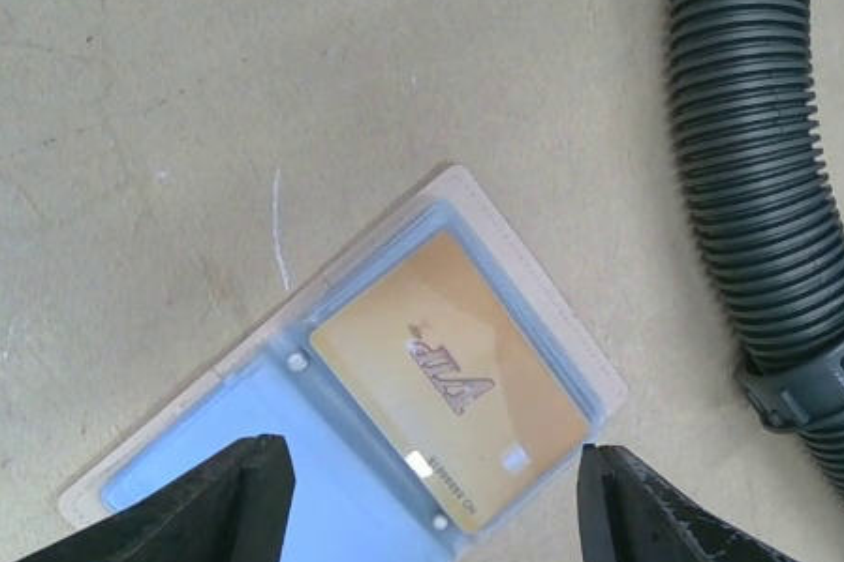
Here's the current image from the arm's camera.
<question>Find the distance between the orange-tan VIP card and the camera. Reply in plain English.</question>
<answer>Roughly 258 mm.</answer>
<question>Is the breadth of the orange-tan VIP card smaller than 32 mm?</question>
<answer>no</answer>
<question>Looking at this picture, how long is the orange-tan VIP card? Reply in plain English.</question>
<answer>Roughly 86 mm.</answer>
